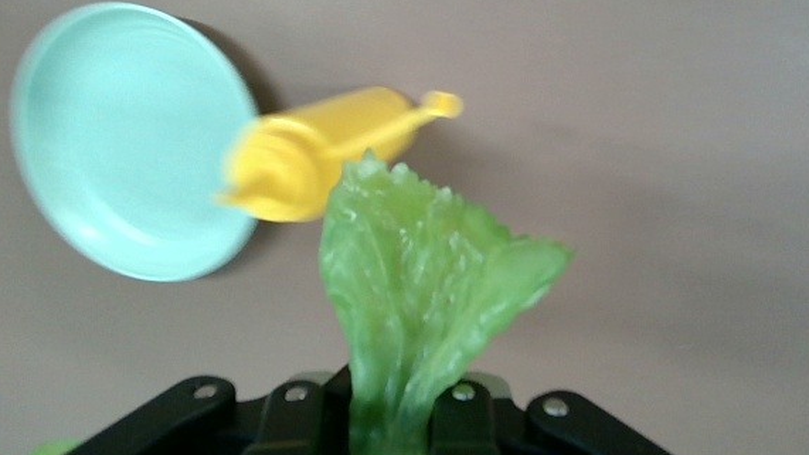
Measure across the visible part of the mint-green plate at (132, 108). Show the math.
Real span ≈ 19.6 cm
Edges: (131, 275), (135, 6)
Apparent span = sqrt((135 - 131)^2 + (275 - 6)^2) = 269 px
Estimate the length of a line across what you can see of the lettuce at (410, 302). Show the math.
Real span ≈ 5.9 cm
Edges: (350, 420), (464, 198)
Apparent span = sqrt((464 - 350)^2 + (420 - 198)^2) = 250 px
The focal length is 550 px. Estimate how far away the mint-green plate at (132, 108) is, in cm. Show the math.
Depth = focal length * real span / apparent span = 550 * 19.6 / 269 = 40.1 cm
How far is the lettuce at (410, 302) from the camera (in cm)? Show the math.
Depth = focal length * real span / apparent span = 550 * 5.9 / 250 = 13.0 cm
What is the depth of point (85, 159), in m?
0.412
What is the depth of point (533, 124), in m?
0.344
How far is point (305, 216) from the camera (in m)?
0.229
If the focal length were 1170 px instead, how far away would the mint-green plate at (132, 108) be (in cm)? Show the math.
Depth = focal length * real span / apparent span = 1170 * 19.6 / 269 = 85.2 cm
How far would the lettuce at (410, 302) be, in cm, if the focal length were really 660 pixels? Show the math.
Depth = focal length * real span / apparent span = 660 * 5.9 / 250 = 15.6 cm
